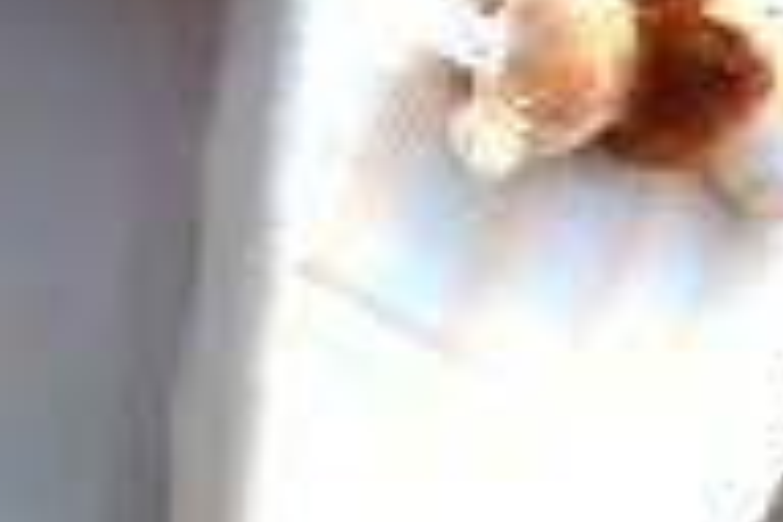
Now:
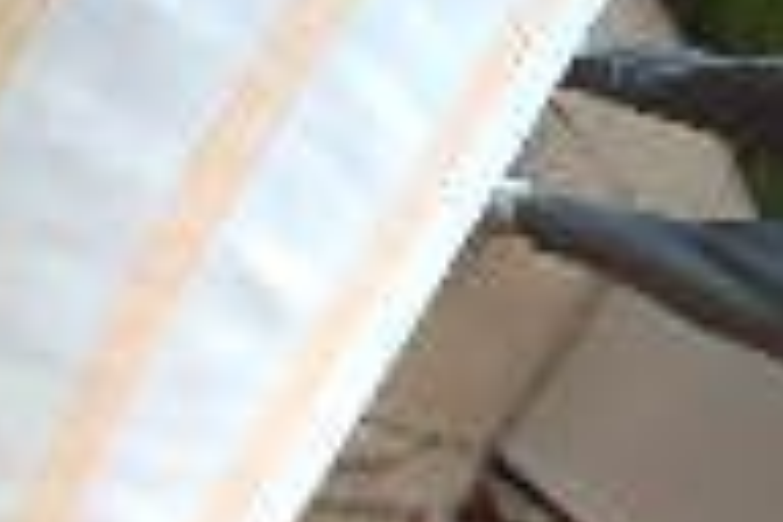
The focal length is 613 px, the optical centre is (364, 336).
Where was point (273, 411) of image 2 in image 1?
out of view
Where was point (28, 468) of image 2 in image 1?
[706, 439]
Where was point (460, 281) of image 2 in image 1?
hidden
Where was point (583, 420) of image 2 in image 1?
out of view
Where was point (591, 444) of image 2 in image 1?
out of view
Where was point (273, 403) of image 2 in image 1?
out of view
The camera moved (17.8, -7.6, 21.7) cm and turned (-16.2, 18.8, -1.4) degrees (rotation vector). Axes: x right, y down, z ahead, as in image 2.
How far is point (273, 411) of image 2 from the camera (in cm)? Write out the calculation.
Match in image 1: out of view, so can't triangulate
Depth ≈ 20.4 cm
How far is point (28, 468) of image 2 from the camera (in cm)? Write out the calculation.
Match in image 1: (706, 439)
Lens distortion: too large to triangulate
Depth ≈ 16.1 cm
